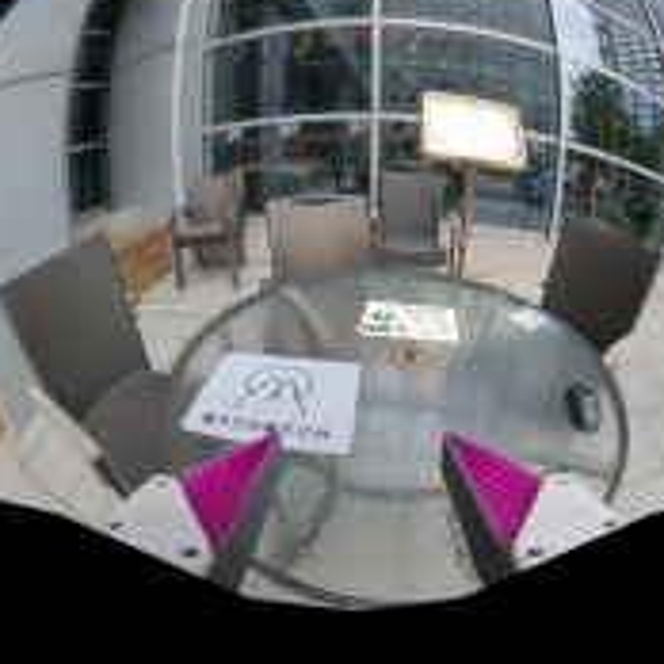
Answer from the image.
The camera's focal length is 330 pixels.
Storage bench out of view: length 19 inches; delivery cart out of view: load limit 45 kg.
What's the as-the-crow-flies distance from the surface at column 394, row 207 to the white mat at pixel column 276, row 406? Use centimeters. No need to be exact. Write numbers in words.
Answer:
two hundred forty-one centimetres
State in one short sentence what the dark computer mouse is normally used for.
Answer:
It is used to move a pointer and click on things on a computer screen.
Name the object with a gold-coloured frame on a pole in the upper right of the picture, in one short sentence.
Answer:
It is a sign stand.
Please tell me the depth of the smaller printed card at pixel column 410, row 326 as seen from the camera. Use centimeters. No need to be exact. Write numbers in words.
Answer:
seventy-three centimetres
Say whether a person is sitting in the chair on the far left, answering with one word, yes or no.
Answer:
No
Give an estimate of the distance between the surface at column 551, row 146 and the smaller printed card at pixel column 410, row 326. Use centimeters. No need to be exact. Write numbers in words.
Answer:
three hundred three centimetres
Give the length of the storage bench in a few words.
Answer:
19 inches
